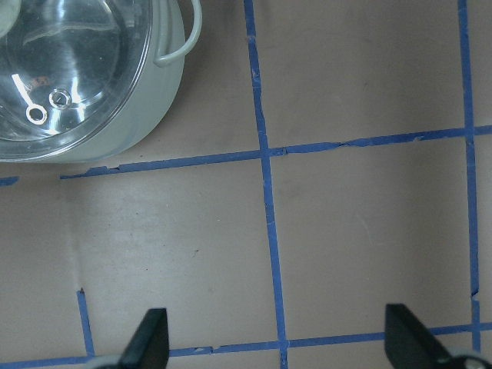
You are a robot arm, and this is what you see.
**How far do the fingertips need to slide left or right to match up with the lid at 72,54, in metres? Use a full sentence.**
Seen from the wrist camera, the lid at 72,54 is offset from the fingertips by 0.189 metres to the left.

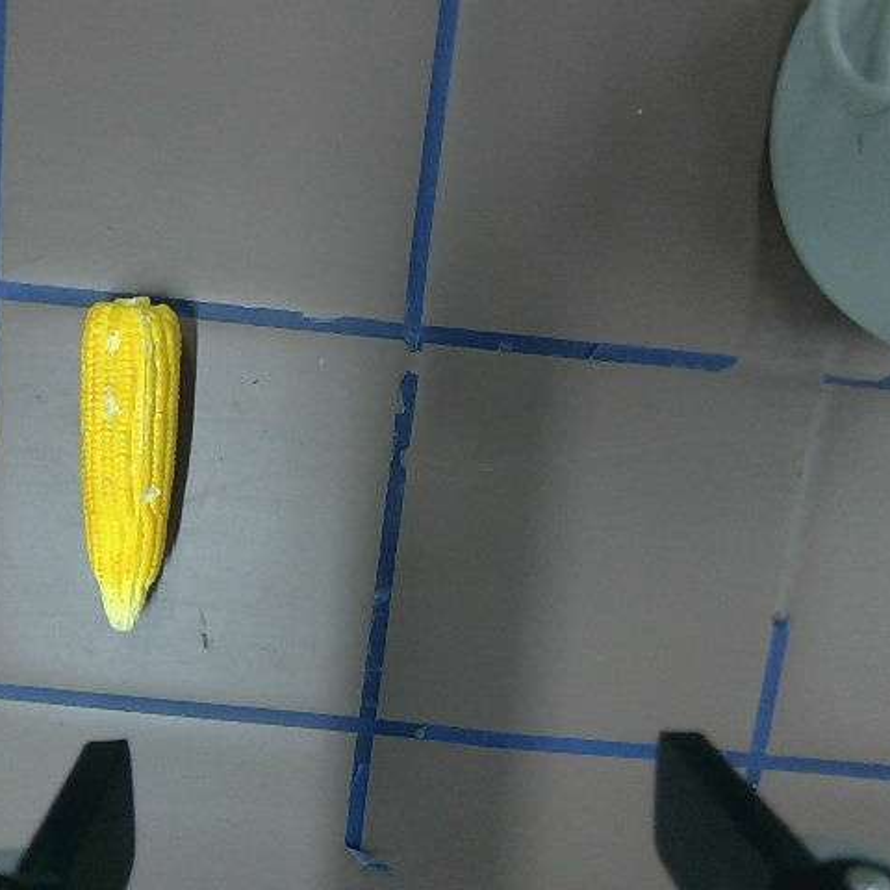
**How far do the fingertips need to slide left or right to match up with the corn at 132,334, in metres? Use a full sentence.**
Seen from the wrist camera, the corn at 132,334 is offset from the fingertips by 0.110 metres to the left.

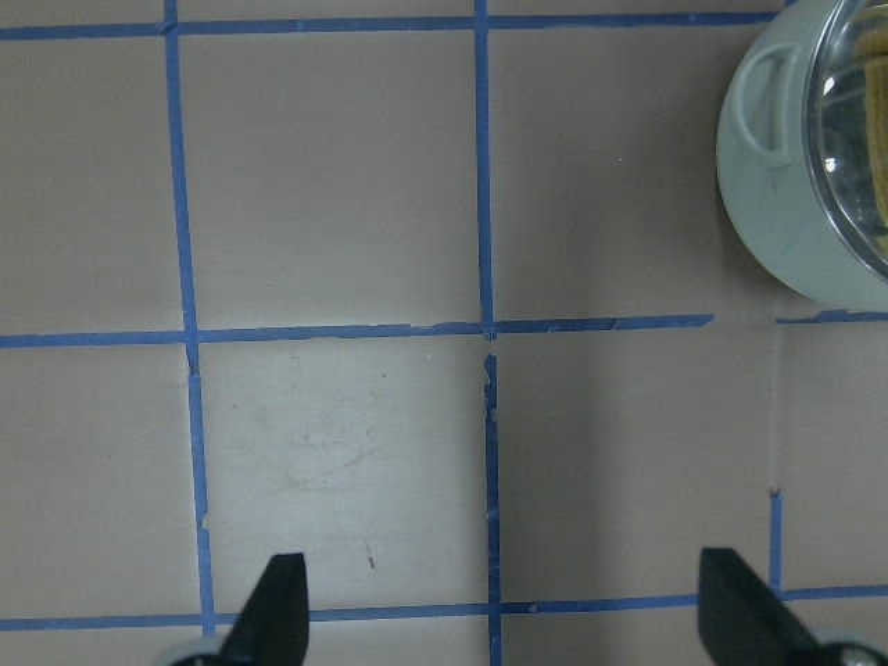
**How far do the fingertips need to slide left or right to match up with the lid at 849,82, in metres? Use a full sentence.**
Seen from the wrist camera, the lid at 849,82 is offset from the fingertips by 0.224 metres to the right.

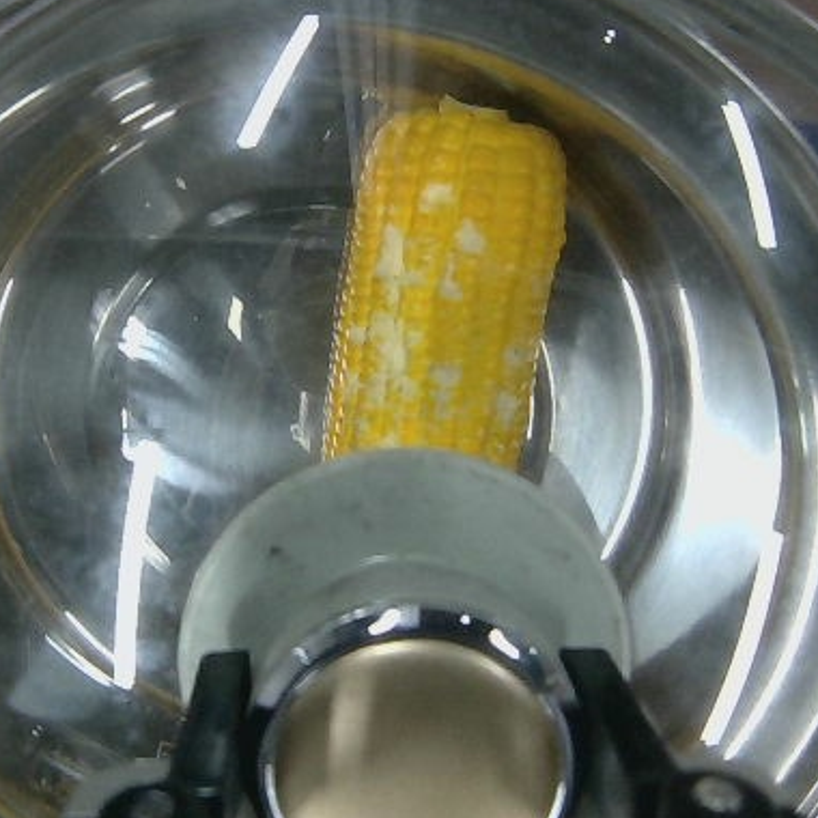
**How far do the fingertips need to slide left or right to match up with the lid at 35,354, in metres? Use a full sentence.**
Seen from the wrist camera, the lid at 35,354 is offset from the fingertips by 0.094 metres to the left.

